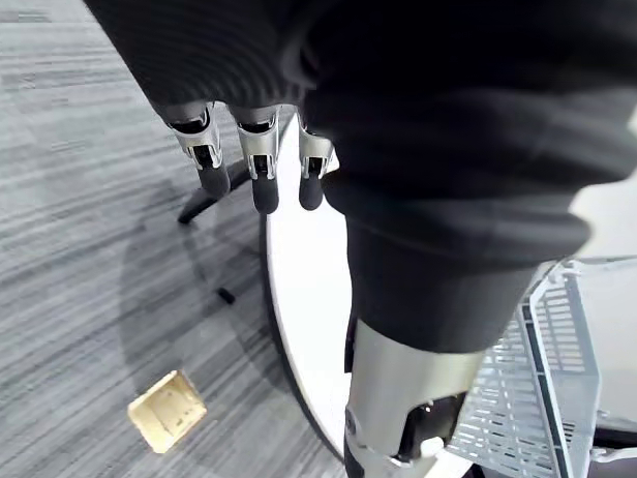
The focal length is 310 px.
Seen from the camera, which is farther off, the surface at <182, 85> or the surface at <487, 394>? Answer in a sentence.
Between the surface at <182, 85> and the surface at <487, 394>, the object deeper in the scene is the surface at <487, 394>.
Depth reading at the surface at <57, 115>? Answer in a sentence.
From the lens, the surface at <57, 115> is about 615mm away.
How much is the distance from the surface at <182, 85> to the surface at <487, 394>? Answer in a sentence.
From the surface at <182, 85> to the surface at <487, 394> it is 506mm.
